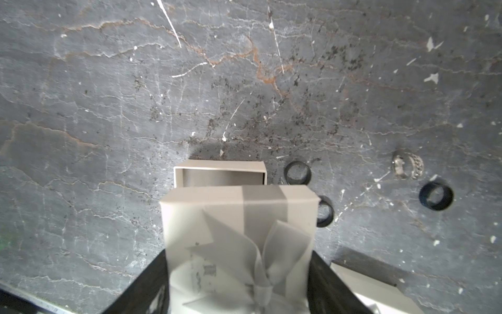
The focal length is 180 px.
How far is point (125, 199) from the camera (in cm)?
17.2
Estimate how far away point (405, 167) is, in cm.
15.7
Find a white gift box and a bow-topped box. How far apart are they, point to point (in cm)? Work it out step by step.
White gift box: at (248, 207), depth ≈ 7.5 cm
Bow-topped box: at (239, 232), depth ≈ 7.6 cm
Offset across the image ≈ 1.1 cm
Depth offset = 7.6 - 7.5 = 0.1 cm
Total distance = √(offset across the image² + depth offset²) = √(1.1² + 0.1²) = 1.1 cm
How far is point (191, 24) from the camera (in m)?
0.144
